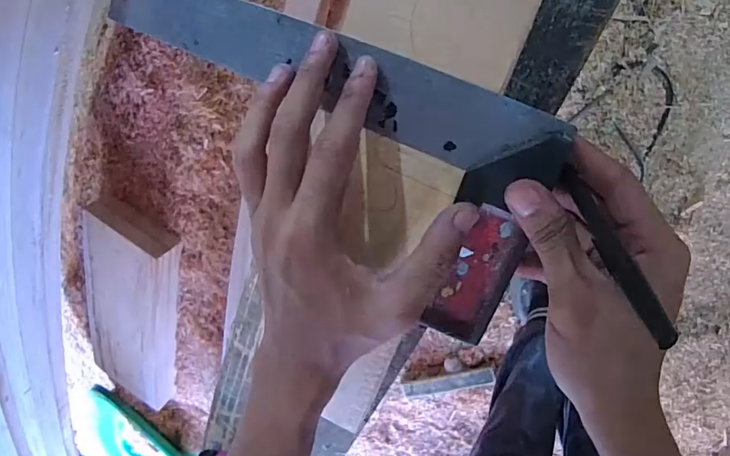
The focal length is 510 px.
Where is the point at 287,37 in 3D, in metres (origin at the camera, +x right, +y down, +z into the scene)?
(-0.042, -0.096, 0.243)

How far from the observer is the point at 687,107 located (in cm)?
66.4

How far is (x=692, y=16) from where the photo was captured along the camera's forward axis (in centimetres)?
60.3

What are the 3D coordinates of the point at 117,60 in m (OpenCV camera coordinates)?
(-0.453, -0.283, 0.787)

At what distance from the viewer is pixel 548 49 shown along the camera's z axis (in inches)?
9.23

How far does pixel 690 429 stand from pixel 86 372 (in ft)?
6.61

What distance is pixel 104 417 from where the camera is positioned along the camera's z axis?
144.0cm

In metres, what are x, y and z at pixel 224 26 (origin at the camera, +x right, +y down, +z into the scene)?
(-0.081, -0.109, 0.257)

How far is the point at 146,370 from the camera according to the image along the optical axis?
95.8 centimetres

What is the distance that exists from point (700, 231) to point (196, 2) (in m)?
0.84

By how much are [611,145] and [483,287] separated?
60.7 cm

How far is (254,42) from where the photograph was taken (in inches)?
9.92

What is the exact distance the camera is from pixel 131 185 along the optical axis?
0.86 metres

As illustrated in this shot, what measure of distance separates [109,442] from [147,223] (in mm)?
1162

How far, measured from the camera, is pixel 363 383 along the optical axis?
308mm

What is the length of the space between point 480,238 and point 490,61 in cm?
8.5

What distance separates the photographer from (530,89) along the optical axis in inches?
9.65
